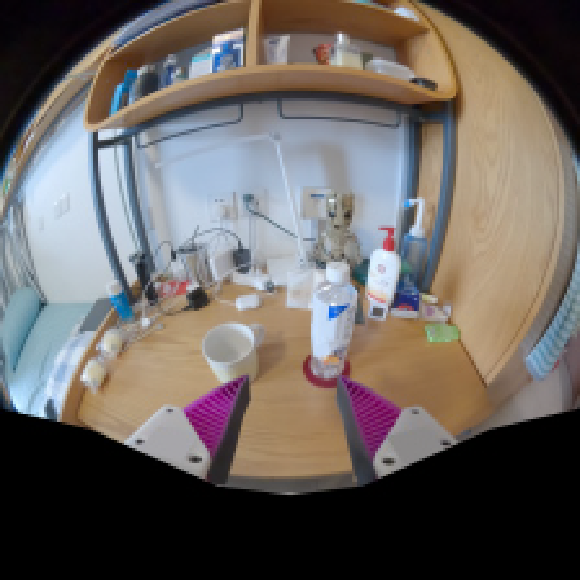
Q1. Kindly provide the distance between the surface at (125, 187) and the white cup seen at (231, 345). (Unit: millimeters)
If something is missing from the image, reply can't see it.
A1. The distance is about 605 millimetres.

Q2. Give me the range from the camera to the pump bottle seen at (384, 273). (Unit: millimeters)
If something is missing from the image, reply can't see it.
A2. I'd say 470 millimetres.

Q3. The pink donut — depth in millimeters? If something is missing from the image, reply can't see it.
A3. can't see it

